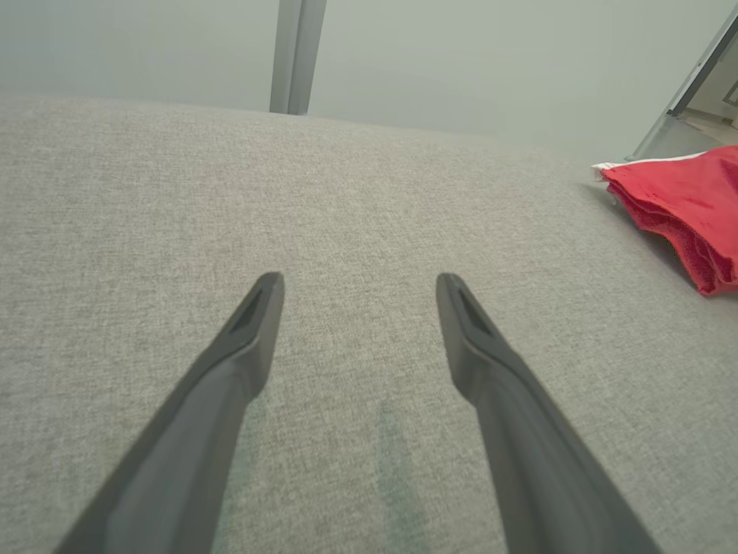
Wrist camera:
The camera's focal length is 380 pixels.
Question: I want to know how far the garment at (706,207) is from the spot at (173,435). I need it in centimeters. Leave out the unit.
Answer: 36.8

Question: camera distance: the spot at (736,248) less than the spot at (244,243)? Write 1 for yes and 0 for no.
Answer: 0

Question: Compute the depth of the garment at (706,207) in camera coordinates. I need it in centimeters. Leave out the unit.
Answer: 28.4

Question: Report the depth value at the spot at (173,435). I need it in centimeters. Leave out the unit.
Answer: 6.3

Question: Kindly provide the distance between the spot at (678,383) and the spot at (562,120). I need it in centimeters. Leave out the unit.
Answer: 85.4

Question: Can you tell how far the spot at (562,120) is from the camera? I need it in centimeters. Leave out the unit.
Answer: 87.5

